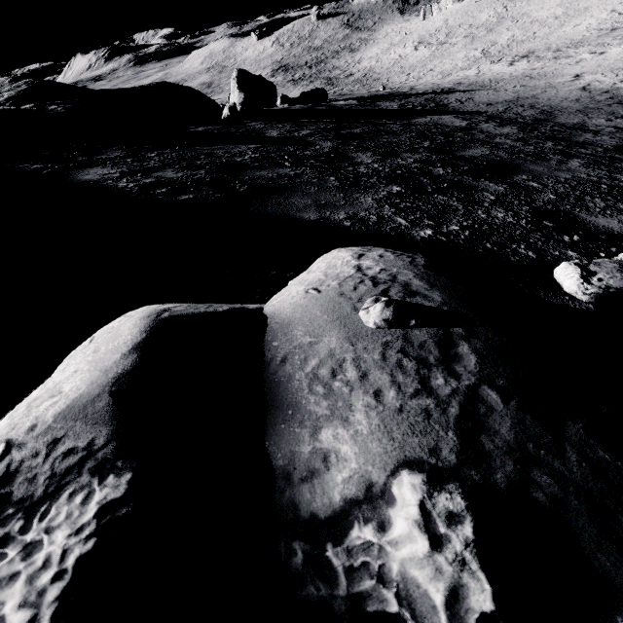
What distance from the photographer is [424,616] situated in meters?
0.40

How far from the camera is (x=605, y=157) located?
19.2ft

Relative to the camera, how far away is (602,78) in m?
17.4

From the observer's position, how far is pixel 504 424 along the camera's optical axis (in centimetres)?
62

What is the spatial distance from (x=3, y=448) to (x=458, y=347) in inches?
40.9

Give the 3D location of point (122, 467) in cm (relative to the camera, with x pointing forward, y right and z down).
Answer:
(59, -36, 30)

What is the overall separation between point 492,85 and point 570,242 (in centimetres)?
2632

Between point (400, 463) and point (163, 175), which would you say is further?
point (163, 175)

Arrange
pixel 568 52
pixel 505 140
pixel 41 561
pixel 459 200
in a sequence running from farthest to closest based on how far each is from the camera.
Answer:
1. pixel 568 52
2. pixel 505 140
3. pixel 459 200
4. pixel 41 561

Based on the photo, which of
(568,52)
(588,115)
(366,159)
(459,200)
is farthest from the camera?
(568,52)

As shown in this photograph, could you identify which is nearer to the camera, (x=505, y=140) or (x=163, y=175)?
(x=163, y=175)

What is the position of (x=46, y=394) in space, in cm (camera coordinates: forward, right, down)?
(75, -64, 20)

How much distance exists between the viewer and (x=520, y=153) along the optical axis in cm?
610

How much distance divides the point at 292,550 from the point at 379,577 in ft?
0.46

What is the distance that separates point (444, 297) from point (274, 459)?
28.8 inches

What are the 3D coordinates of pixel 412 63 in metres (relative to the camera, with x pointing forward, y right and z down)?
(47.91, 15.49, -38.10)

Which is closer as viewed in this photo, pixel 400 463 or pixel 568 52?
pixel 400 463

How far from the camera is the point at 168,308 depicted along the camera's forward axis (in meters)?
1.07

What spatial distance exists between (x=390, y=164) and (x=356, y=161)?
61 cm

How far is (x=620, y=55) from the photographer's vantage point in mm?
21016

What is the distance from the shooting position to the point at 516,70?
84.7ft

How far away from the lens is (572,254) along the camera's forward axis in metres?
2.34

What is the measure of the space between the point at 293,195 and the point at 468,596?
3.46 meters
